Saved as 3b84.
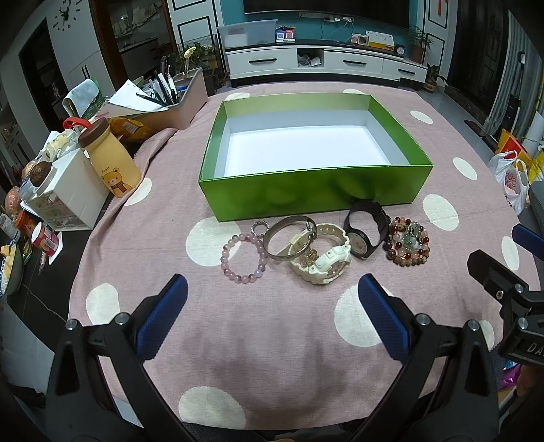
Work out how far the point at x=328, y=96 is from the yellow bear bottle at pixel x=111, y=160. approximately 0.388 m
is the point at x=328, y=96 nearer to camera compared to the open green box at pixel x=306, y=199 no
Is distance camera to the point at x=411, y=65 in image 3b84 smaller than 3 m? yes
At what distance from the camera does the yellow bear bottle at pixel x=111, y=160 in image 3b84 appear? approximately 0.260 m
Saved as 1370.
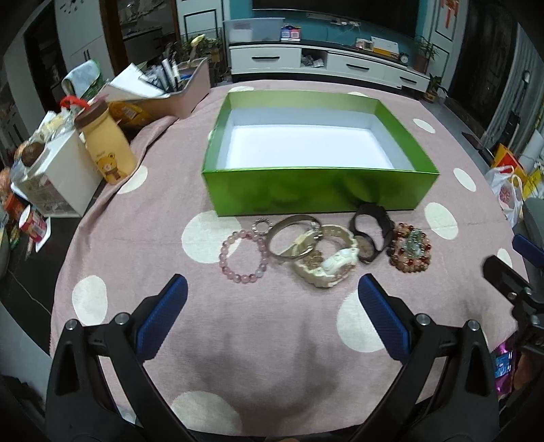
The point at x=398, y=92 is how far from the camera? approximately 1.611 m
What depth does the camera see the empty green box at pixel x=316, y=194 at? approximately 0.219 m
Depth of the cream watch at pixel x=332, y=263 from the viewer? approximately 0.172 m
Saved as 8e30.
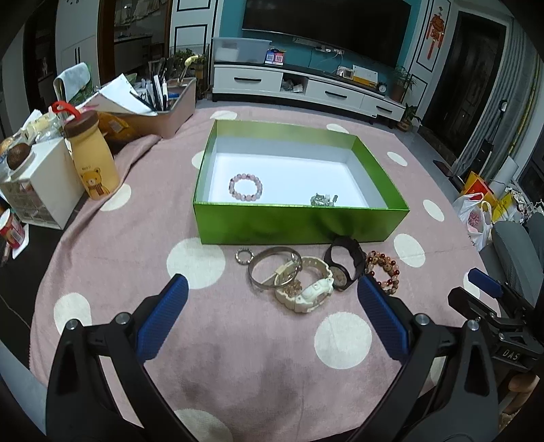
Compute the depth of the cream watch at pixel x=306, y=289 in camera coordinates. approximately 0.194 m
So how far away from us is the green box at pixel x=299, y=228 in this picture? approximately 0.243 m
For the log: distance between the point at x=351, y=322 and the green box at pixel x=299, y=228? approximately 0.131 m
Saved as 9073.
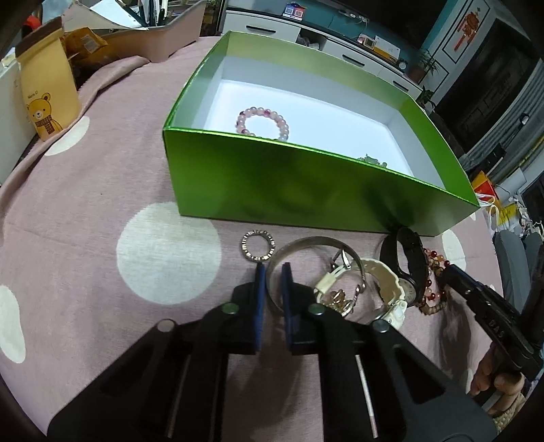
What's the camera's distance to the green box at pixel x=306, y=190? approximately 0.111 m
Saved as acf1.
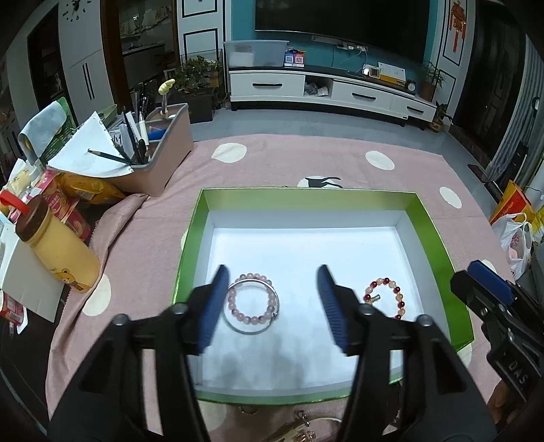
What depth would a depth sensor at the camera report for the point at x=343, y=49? approximately 1.384 m
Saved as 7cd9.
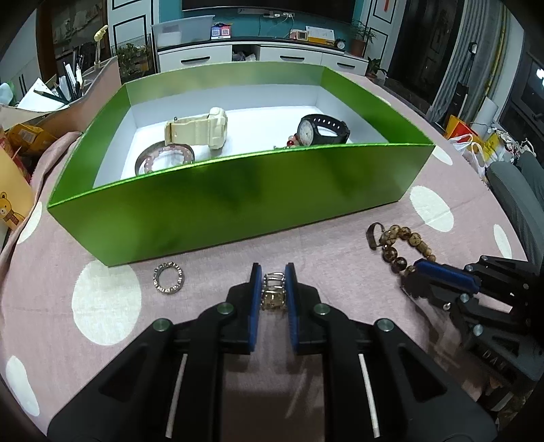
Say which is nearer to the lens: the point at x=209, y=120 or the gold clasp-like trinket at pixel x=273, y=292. the gold clasp-like trinket at pixel x=273, y=292
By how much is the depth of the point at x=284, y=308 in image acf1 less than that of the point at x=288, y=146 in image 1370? 0.111 m
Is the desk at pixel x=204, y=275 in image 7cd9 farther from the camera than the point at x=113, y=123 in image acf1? no
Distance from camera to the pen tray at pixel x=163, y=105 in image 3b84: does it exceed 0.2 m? yes
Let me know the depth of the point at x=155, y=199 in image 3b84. approximately 0.297 m
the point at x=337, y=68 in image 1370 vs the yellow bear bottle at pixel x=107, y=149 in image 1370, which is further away the point at x=337, y=68 in image 1370
